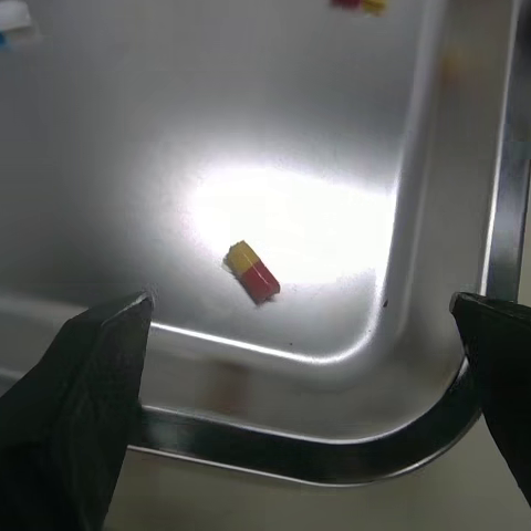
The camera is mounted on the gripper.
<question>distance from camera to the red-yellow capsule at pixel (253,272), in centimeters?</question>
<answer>12.5 cm</answer>
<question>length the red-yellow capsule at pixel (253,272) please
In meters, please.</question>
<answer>0.020 m</answer>
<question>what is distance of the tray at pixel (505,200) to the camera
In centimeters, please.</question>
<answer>11.5 cm</answer>
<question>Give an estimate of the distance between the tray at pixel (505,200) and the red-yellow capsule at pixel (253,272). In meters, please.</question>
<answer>0.070 m</answer>
